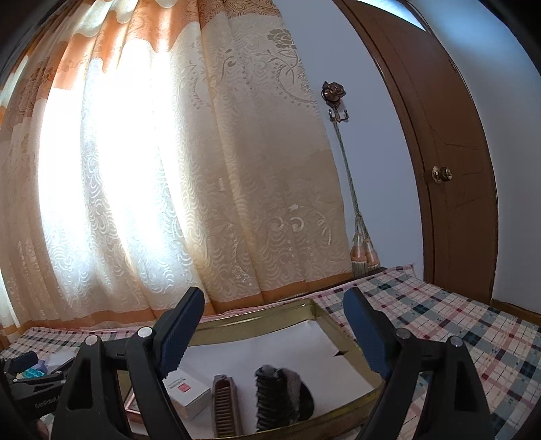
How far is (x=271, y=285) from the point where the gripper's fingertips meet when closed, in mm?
289

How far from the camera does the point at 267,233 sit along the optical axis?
38.7 cm

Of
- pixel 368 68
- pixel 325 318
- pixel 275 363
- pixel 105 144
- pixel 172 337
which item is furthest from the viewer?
pixel 368 68

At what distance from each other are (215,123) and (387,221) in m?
0.485

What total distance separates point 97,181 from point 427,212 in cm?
90.1

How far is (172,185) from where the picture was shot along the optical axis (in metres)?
0.368

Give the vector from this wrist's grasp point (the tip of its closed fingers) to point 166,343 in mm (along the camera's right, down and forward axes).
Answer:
(-42, 6, -65)

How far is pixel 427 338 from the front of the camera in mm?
183

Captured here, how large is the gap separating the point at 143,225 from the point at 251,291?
25.0cm

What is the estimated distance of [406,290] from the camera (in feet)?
1.027

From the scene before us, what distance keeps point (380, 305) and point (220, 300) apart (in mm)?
304

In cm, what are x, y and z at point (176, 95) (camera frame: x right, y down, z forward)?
(-19.9, -28.5, 32.7)

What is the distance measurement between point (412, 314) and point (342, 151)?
0.392m

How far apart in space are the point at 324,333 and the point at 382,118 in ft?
1.933

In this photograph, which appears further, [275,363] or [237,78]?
[237,78]

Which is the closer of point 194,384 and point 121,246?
point 194,384

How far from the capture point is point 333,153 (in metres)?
0.457

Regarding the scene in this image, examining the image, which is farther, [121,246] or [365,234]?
[365,234]

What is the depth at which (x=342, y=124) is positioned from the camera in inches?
18.09

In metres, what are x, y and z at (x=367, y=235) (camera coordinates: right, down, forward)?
(0.239, 0.006, 0.487)

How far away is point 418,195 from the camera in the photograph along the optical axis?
20.85 inches

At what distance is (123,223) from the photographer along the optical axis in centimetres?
34.0

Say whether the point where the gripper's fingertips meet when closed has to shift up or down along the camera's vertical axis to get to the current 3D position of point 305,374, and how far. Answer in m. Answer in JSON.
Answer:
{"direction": "down", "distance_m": 0.121}

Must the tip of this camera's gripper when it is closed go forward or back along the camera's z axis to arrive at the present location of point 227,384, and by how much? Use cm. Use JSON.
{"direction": "forward", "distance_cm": 5.2}

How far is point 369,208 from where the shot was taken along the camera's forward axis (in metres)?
0.487

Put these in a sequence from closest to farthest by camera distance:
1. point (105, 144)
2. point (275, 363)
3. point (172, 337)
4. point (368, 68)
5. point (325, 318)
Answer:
point (172, 337) < point (275, 363) < point (325, 318) < point (105, 144) < point (368, 68)

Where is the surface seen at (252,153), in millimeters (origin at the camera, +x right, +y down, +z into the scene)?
(-37, -145, 355)
